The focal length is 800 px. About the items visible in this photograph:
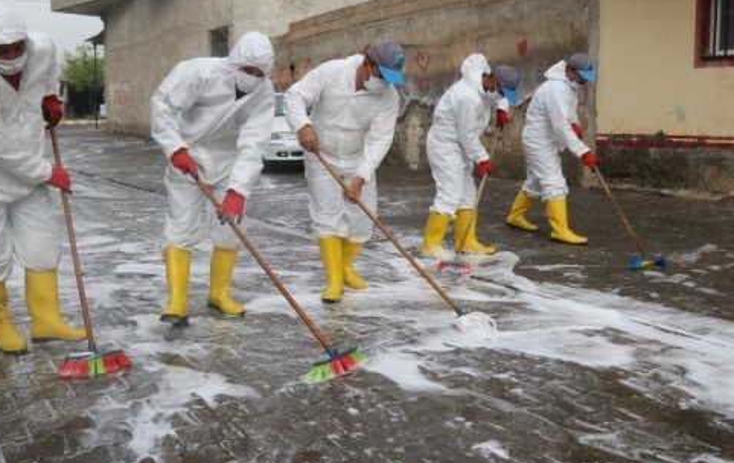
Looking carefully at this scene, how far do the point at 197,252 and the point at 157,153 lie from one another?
12.0m

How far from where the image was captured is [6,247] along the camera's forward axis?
3697 mm

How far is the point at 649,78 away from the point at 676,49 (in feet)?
1.43

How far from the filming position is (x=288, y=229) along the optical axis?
751cm

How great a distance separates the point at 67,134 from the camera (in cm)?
2777

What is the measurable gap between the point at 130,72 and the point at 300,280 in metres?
22.4

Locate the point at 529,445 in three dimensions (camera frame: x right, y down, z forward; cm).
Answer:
(55, 73, 280)

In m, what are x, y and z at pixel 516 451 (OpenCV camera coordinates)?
(0.50, 0.74, 2.75)

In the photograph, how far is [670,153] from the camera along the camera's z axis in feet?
29.5

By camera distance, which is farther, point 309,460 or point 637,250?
point 637,250

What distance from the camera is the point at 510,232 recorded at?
757cm

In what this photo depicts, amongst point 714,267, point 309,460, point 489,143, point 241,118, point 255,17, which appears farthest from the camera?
point 255,17

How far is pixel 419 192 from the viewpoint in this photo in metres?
10.6

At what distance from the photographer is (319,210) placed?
4927 millimetres

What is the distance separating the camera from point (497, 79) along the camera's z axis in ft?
20.7

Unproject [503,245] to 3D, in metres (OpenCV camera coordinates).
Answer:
(1.15, 0.12, 6.88)

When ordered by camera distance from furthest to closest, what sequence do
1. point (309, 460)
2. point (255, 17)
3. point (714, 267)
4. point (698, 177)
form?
1. point (255, 17)
2. point (698, 177)
3. point (714, 267)
4. point (309, 460)

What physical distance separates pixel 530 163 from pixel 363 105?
2.72 meters

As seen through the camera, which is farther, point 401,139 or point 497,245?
point 401,139

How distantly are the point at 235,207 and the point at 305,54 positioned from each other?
41.9 feet

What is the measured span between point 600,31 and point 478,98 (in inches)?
161

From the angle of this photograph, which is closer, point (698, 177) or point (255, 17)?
point (698, 177)

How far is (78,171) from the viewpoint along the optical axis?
13.6m
